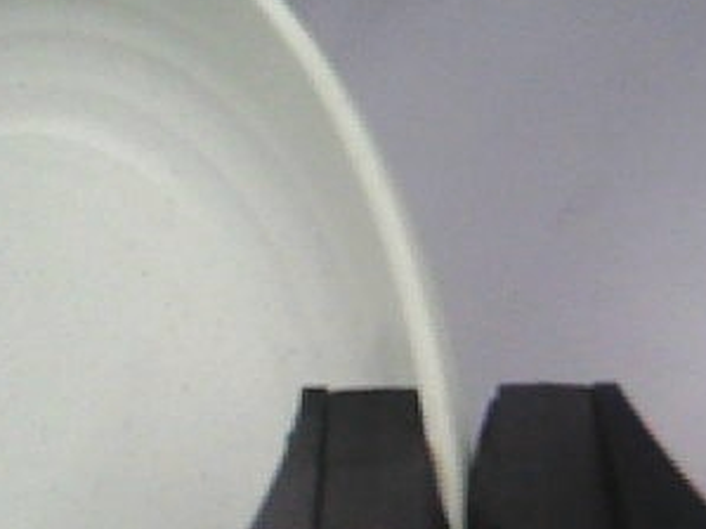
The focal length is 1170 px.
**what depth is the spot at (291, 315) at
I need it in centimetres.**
17.0 cm.

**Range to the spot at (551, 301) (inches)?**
60.4 in.

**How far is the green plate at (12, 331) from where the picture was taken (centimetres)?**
19.4 cm.

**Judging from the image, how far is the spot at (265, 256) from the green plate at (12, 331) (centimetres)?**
4.5 cm.

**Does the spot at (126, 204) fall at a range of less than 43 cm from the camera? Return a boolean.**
True

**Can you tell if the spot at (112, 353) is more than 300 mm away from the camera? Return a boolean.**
False

